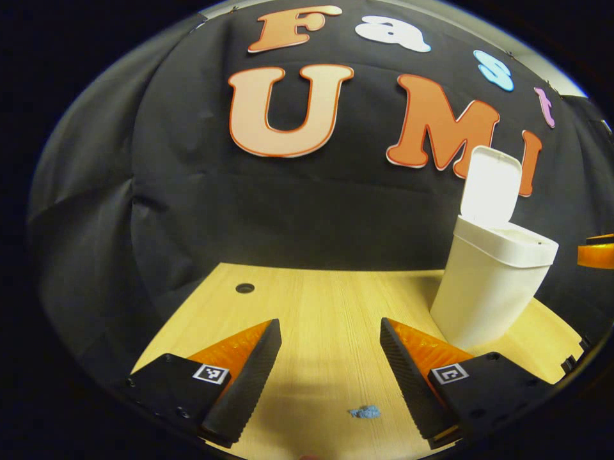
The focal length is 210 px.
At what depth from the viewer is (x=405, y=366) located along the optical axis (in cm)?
7.4

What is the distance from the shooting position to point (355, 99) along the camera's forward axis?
41.1 centimetres

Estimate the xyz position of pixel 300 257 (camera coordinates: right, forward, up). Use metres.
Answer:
(-0.021, 0.613, -0.093)

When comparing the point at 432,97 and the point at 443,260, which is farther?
the point at 443,260

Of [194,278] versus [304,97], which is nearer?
[304,97]

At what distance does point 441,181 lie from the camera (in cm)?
45.4

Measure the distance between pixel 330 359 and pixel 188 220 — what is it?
558mm

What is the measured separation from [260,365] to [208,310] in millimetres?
409

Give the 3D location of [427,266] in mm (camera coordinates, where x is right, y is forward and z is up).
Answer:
(394, 579, -138)

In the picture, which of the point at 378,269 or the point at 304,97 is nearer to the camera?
the point at 304,97

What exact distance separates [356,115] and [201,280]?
2.289 ft

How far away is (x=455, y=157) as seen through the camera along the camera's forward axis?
0.412m

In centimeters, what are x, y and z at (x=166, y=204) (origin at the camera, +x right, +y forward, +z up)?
(-41.3, 49.3, 8.7)

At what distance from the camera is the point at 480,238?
0.908 feet

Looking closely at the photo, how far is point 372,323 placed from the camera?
39.5 centimetres

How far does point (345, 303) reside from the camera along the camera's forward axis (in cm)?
47.3

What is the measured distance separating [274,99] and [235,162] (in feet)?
0.721

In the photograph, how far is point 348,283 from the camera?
56.2 cm

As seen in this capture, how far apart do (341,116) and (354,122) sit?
3.7 cm

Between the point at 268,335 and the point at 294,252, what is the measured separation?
0.490 metres

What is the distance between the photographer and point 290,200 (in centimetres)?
54.7
